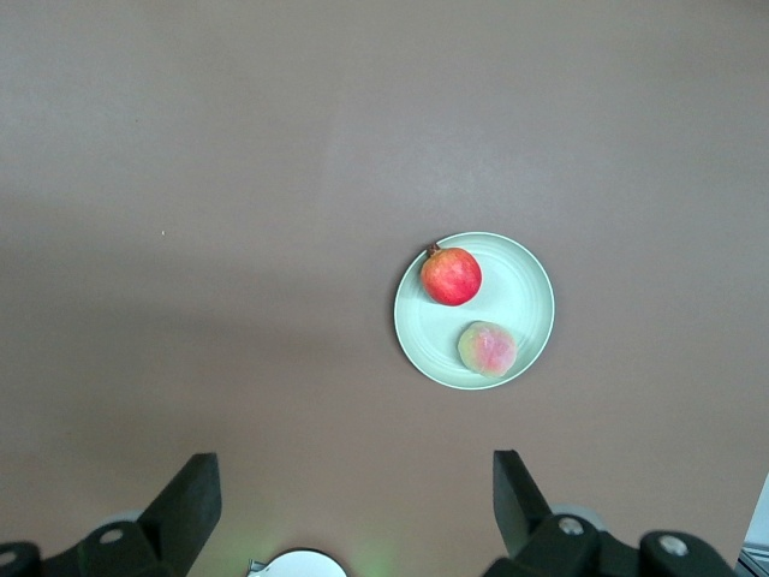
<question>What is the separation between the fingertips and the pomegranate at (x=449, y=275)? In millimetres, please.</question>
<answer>446</answer>
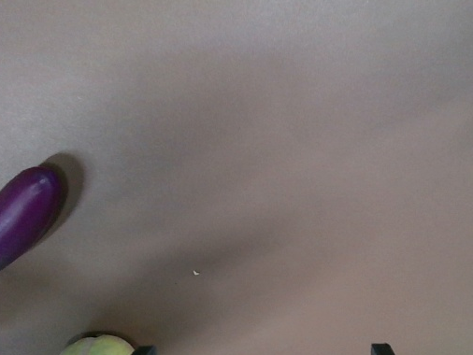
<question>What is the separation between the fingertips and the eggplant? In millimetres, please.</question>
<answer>215</answer>
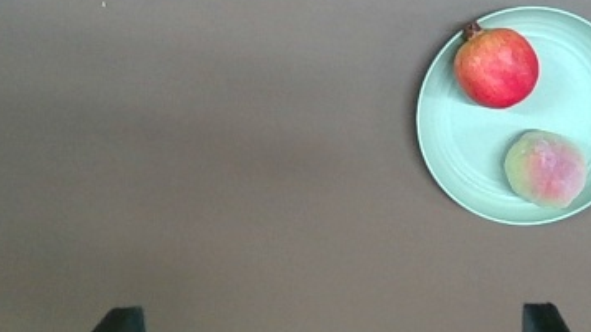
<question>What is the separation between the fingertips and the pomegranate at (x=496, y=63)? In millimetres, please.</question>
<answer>448</answer>
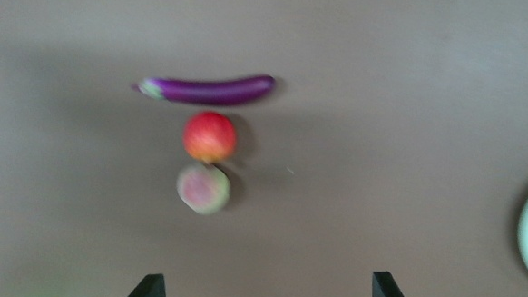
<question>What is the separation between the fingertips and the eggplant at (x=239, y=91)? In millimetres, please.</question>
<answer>405</answer>
